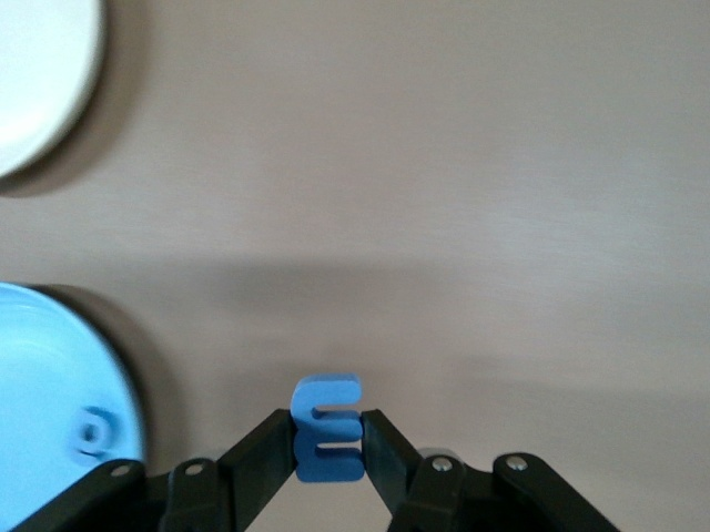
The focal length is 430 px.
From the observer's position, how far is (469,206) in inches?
9.36

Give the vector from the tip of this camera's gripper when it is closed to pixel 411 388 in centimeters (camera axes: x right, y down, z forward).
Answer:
(4.1, 0.9, 8.0)

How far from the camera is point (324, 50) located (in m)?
0.25

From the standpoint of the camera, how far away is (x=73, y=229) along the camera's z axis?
27.0 centimetres

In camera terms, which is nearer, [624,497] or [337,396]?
[337,396]

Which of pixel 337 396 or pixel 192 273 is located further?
pixel 192 273

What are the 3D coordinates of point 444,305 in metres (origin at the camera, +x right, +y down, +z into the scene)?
(0.049, 0.021, 0.241)

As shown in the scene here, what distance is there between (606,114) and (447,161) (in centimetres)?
8.7

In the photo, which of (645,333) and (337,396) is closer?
(337,396)

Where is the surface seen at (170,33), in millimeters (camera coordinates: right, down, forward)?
(-114, -143, 260)

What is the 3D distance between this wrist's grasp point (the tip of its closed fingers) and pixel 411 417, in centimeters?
9.4

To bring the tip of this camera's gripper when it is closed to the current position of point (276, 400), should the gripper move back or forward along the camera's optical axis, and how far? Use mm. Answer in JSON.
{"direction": "forward", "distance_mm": 91}

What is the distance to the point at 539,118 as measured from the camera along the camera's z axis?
23.2 centimetres

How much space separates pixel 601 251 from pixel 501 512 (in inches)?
7.04

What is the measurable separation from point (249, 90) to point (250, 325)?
5.50 inches

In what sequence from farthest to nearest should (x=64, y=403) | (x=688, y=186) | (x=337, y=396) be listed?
(x=64, y=403), (x=688, y=186), (x=337, y=396)

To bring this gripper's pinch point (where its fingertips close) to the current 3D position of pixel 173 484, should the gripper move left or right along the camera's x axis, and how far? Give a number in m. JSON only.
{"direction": "left", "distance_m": 0.034}

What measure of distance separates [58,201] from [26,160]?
2.9 cm

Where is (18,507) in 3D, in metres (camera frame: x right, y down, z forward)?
(-0.220, 0.156, 0.277)

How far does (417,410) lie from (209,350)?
5.07 inches

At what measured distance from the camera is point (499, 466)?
105 mm

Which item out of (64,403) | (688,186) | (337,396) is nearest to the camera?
(337,396)

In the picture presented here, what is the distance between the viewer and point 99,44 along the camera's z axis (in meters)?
0.26

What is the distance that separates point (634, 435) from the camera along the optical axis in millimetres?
229

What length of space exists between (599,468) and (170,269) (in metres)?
0.27

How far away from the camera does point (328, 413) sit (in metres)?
0.14

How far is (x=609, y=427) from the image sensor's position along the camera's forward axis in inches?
9.07
